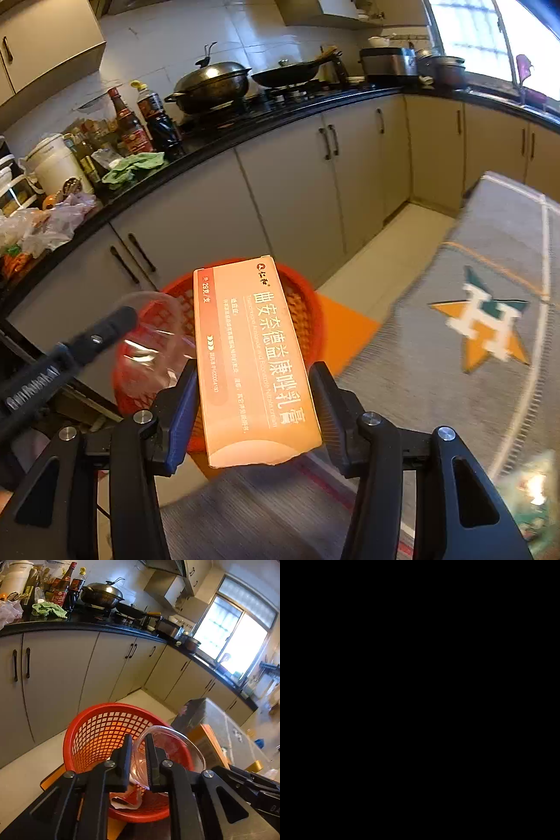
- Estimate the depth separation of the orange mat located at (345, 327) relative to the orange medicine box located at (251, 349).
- approx. 29.5 centimetres
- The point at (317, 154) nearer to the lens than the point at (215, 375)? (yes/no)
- no
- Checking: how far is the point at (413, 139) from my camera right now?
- approx. 124.7 centimetres
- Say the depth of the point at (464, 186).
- approx. 117.4 centimetres
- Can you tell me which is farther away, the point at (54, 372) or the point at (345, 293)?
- the point at (345, 293)
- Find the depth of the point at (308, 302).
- approx. 22.1 centimetres
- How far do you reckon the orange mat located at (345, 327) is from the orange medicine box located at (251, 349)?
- approx. 32.0 centimetres
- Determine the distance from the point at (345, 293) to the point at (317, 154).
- approx. 61.2 centimetres
